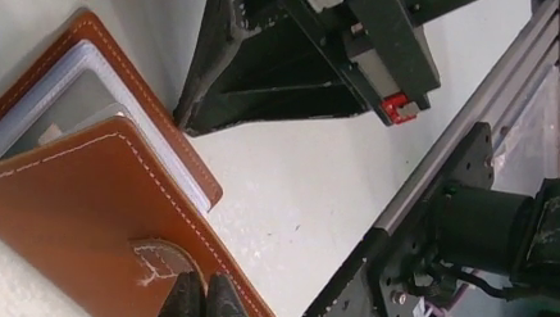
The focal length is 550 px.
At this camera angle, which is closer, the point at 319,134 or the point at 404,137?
the point at 319,134

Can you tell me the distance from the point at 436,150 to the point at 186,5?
0.897ft

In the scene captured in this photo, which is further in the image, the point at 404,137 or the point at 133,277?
the point at 404,137

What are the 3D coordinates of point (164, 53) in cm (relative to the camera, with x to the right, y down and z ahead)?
(-4.9, -4.4, 23.2)

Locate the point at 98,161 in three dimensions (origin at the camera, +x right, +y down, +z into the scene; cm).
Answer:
(-4.7, 0.1, 13.9)

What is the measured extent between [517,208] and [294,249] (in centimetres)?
18.1

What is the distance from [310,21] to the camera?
0.519 ft

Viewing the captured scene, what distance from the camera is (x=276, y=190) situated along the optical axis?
30.2 centimetres

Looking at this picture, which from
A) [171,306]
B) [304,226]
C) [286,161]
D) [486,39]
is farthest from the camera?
[486,39]

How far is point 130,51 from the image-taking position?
0.219m

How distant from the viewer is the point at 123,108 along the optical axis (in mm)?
208

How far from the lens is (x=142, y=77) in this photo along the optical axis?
22.3 centimetres

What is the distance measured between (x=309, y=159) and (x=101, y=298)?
0.165m

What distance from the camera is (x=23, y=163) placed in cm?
14.2

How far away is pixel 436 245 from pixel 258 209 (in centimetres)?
19.9

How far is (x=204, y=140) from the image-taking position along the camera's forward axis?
0.256 meters

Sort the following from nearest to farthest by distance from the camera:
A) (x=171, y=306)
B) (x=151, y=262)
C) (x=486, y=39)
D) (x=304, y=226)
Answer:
1. (x=171, y=306)
2. (x=151, y=262)
3. (x=304, y=226)
4. (x=486, y=39)

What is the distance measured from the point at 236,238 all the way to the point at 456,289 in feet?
1.040

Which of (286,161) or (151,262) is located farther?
(286,161)

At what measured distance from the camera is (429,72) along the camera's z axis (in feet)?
0.566

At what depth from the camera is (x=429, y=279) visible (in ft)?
1.448

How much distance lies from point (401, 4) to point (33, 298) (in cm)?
16.0

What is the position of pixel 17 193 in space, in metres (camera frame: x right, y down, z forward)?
(-0.075, 0.010, 0.150)
